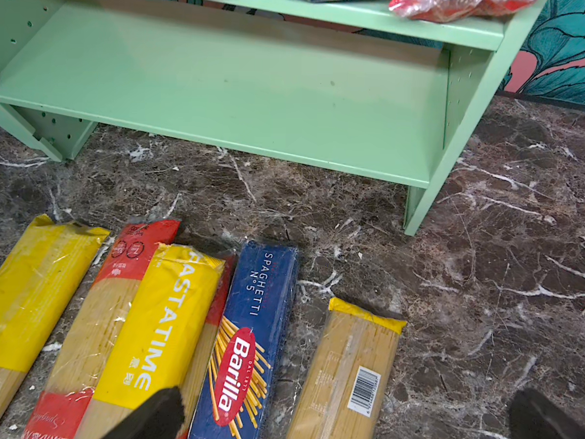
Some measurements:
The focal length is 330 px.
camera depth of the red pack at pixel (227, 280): 39.7 centimetres
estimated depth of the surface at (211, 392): 33.3 centimetres
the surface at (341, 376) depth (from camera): 33.7 centimetres
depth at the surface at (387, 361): 34.0 centimetres
